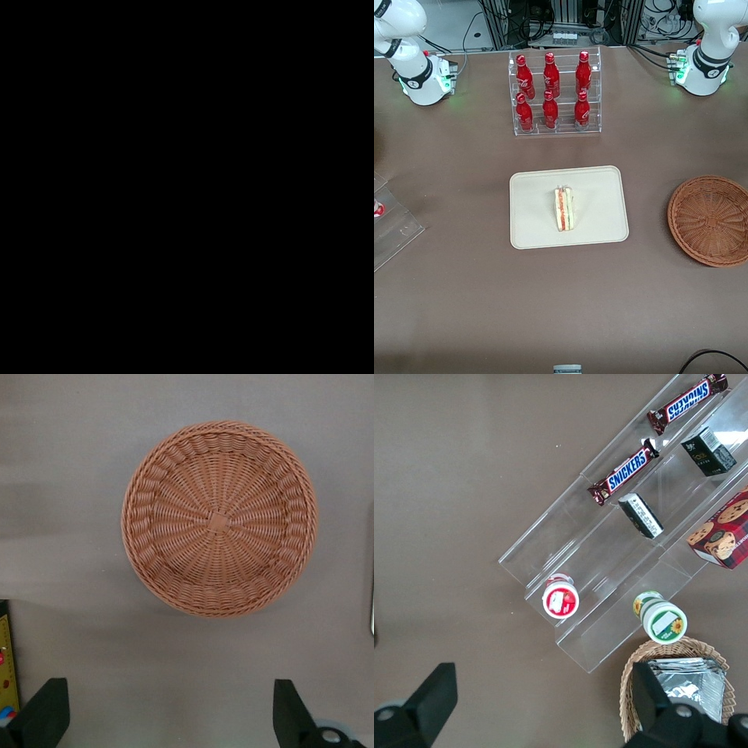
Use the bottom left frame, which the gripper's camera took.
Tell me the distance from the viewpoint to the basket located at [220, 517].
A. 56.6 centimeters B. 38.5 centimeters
A
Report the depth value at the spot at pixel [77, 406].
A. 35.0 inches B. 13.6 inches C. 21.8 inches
C
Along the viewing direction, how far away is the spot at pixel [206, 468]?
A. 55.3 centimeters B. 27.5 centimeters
A
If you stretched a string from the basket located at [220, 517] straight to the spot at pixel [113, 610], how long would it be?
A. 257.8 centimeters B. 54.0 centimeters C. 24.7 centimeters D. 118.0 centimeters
C
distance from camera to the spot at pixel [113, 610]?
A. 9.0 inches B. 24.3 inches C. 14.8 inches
B
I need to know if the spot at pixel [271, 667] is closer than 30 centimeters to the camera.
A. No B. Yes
A
